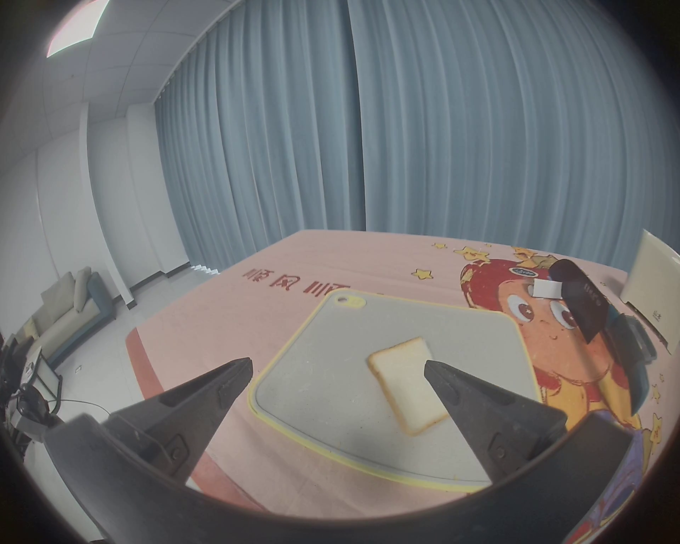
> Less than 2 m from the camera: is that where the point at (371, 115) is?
yes
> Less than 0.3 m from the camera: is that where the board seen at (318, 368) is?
yes
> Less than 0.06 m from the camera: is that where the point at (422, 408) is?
no
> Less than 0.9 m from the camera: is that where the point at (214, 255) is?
no
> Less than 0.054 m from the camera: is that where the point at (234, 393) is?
no
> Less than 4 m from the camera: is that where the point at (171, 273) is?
yes
